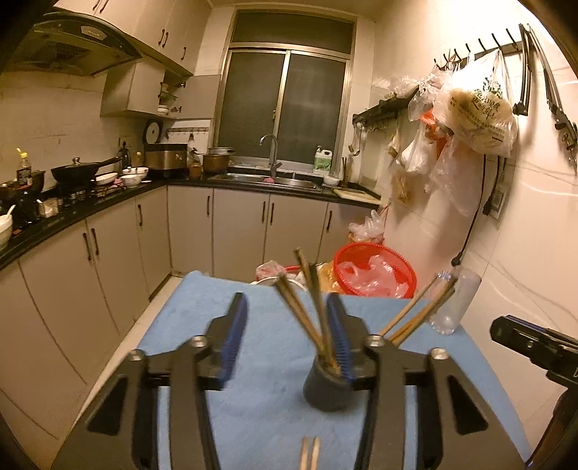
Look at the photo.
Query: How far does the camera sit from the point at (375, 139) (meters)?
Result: 1.42m
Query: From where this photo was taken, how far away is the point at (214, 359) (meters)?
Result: 0.07m
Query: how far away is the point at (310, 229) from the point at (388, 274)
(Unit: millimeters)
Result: 765mm
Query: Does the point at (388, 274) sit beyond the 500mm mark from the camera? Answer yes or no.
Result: yes
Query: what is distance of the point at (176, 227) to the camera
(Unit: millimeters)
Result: 1469mm
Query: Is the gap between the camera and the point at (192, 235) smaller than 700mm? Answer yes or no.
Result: no
